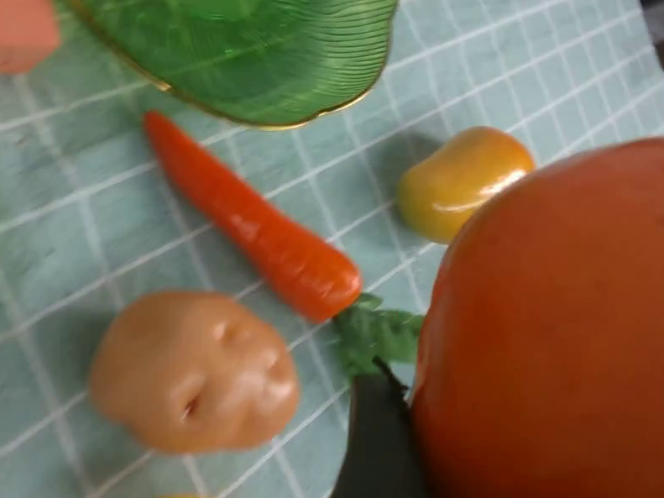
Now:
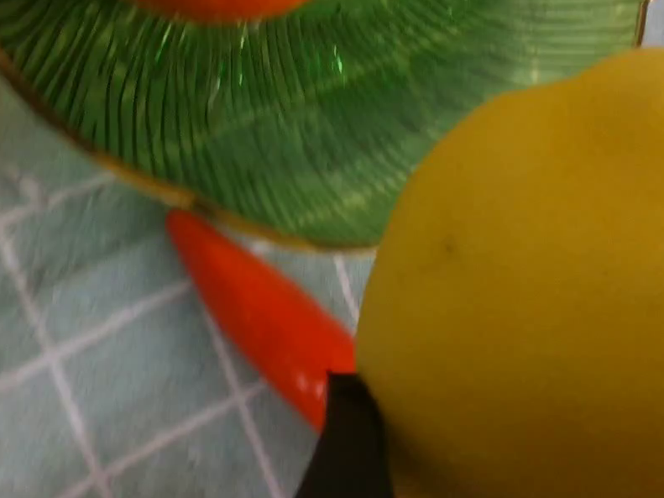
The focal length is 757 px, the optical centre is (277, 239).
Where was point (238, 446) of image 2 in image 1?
[189, 268]
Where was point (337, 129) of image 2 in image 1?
[230, 75]
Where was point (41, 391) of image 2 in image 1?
[72, 219]
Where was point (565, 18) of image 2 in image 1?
[345, 22]
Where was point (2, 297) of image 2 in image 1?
[45, 159]
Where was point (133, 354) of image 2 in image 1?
[123, 203]
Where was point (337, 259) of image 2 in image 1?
[234, 159]
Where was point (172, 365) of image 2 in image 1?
[146, 213]
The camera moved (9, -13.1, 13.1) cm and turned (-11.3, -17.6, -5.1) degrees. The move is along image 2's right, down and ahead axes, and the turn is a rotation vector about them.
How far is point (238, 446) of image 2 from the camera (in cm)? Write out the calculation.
Same point in image 1: (189, 268)
Lens distortion: small
Without the rotation = (189, 268) rotated by (11.3, 17.6, 5.1) degrees = (429, 119)
Disparity in y = 119 − 446 = -327 px
Pixels from centre = 119 − 239 = -120 px
Depth = (focal length × move down − pixels from centre × move ahead) ÷ disparity = (757 × (-13.1) − (-120) × 13.1) ÷ (-327) = (-9916.7 − (-1572)) ÷ (-327) = -8344.7 ÷ (-327) = 25.5 cm
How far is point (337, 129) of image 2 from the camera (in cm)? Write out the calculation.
Same point in image 1: (230, 75)
Lens distortion: small
Without the rotation = (230, 75) rotated by (11.3, 17.6, 5.1) degrees = (496, -93)
Disparity in y = -93 − 129 = -222 px
Pixels from centre = -93 − 239 = -332 px
Depth = (focal length × move down − pixels from centre × move ahead) ÷ disparity = (757 × (-13.1) − (-332) × 13.1) ÷ (-222) = (-9916.7 − (-4349.2)) ÷ (-222) = -5567.5 ÷ (-222) = 25.1 cm
